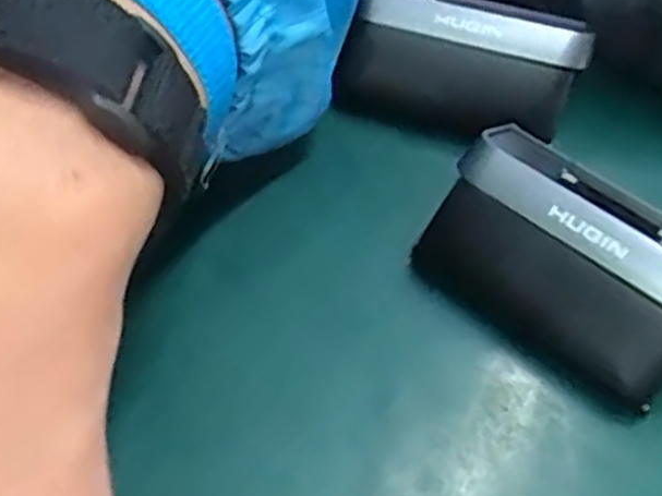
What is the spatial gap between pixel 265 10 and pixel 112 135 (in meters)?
0.069

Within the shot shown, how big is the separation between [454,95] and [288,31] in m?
0.076

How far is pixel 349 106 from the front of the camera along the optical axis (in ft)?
0.859

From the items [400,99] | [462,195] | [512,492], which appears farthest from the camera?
[400,99]

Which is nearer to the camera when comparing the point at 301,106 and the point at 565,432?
the point at 565,432

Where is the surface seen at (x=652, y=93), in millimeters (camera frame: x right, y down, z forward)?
(102, -49, 269)

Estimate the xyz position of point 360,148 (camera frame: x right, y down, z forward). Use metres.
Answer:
(0.009, -0.030, 0.249)

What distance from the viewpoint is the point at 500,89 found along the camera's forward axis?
25.1 cm

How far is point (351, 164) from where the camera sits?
0.244 meters

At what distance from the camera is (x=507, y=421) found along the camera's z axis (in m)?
0.194

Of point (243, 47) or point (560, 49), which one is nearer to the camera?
point (243, 47)

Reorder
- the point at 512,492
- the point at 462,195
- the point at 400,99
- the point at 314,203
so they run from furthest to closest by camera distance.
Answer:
the point at 400,99, the point at 314,203, the point at 462,195, the point at 512,492

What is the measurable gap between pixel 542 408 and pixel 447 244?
0.155 ft

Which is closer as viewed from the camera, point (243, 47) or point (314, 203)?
point (243, 47)

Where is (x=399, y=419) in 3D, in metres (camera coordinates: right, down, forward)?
(0.016, 0.040, 0.192)

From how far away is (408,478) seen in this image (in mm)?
184

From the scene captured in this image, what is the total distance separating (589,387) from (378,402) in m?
0.051

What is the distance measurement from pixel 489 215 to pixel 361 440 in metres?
0.065

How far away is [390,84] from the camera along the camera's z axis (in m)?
0.261

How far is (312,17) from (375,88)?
2.43 inches

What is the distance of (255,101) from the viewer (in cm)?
20.3

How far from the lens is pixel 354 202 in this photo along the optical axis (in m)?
0.235

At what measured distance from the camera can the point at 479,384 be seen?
7.87 inches
